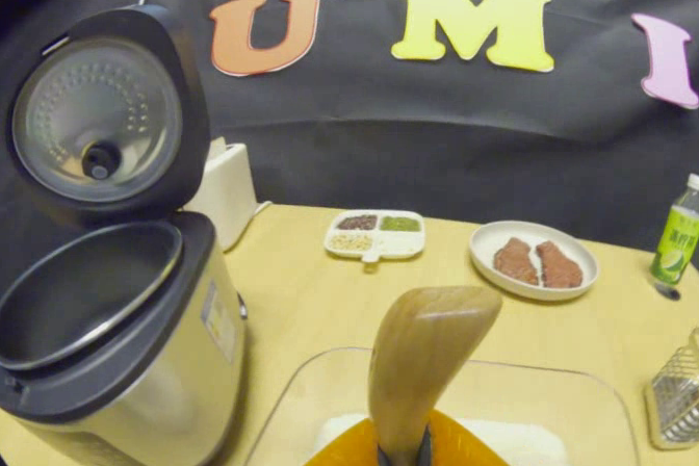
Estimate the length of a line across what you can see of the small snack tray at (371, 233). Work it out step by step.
True size ≈ 16.6 cm
Edges: (325, 236), (424, 236)
Size in pixels = 424 - 325 = 99 px
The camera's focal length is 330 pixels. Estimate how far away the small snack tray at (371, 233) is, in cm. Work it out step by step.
Depth = focal length · true size / size in pixels = 330 · 16.6 / 99 = 55.3 cm
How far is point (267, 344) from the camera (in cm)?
34.6
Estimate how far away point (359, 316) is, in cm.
39.2
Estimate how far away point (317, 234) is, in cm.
56.8
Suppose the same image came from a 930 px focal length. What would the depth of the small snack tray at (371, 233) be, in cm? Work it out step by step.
Depth = focal length · true size / size in pixels = 930 · 16.6 / 99 = 155.9 cm
